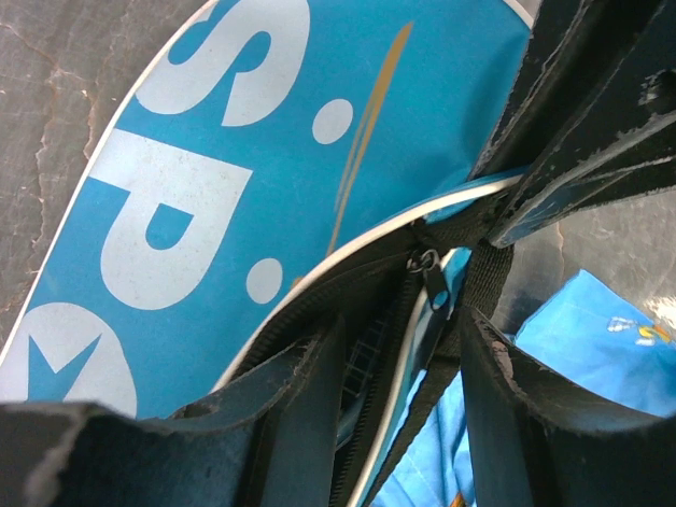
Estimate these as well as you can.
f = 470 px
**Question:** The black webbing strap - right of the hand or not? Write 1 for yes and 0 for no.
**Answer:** 1

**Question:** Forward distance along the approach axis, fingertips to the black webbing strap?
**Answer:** 2.0cm from the fingertips.

